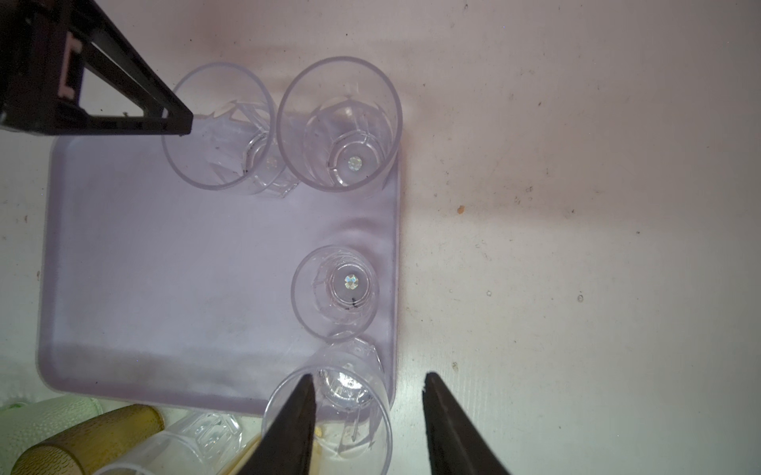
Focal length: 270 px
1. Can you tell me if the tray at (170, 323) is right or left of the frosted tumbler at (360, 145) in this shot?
Left
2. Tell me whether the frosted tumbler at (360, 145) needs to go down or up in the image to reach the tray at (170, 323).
Down
